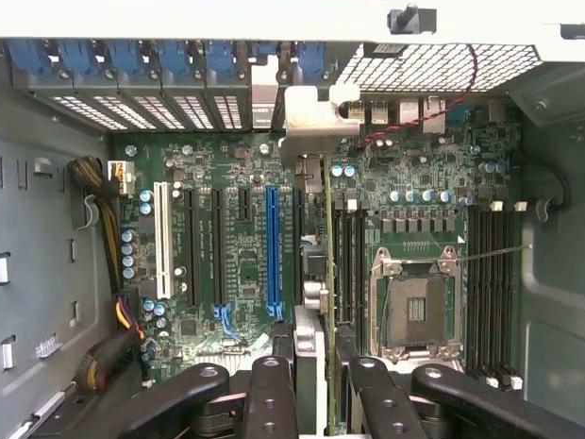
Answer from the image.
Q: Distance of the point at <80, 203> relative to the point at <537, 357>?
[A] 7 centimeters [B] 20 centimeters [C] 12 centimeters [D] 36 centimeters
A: D
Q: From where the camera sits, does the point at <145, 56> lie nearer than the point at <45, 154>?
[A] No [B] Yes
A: B
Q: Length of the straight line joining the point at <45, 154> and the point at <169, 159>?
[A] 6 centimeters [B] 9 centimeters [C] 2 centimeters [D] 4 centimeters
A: B
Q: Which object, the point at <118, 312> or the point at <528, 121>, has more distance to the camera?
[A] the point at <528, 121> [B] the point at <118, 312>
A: A
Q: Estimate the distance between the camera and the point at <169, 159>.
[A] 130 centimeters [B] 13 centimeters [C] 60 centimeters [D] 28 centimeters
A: D
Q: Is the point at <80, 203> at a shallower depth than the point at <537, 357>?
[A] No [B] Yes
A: B
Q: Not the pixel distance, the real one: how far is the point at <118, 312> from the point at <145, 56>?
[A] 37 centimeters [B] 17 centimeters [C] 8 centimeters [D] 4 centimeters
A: B
